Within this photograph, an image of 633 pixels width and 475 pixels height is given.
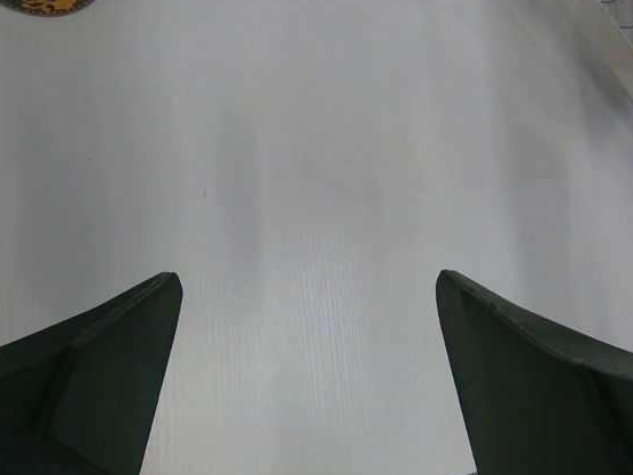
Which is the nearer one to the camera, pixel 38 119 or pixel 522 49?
pixel 38 119

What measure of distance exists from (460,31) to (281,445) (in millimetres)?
424

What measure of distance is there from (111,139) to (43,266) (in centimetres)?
10.1

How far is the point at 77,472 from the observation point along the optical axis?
8.6 centimetres

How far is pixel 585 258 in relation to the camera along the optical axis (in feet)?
1.652

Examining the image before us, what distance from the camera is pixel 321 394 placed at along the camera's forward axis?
14.80 inches

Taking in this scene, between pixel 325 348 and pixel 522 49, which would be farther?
pixel 522 49

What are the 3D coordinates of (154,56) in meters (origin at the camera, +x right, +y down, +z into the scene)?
(-0.124, -0.138, 0.335)

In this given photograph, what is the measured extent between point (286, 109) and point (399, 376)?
0.255 metres

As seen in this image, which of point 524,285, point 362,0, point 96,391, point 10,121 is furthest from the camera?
point 524,285

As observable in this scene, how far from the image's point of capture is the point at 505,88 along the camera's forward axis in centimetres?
46.9

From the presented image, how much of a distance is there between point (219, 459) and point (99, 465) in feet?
0.907

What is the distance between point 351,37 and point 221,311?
10.49 inches

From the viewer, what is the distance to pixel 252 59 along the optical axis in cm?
36.5

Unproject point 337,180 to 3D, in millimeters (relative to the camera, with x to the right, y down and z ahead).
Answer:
(18, -49, 389)

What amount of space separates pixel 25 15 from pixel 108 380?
0.319 m

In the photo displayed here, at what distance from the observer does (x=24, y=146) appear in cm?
29.9

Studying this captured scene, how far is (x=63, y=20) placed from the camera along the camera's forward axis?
0.311 meters

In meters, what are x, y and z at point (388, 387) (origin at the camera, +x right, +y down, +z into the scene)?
(0.063, 0.132, 0.400)

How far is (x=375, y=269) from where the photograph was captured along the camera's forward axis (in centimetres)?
40.0

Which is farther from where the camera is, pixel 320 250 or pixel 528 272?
pixel 528 272

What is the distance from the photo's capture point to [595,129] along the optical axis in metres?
0.520

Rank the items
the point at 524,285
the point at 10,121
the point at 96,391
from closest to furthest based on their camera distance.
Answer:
the point at 96,391
the point at 10,121
the point at 524,285
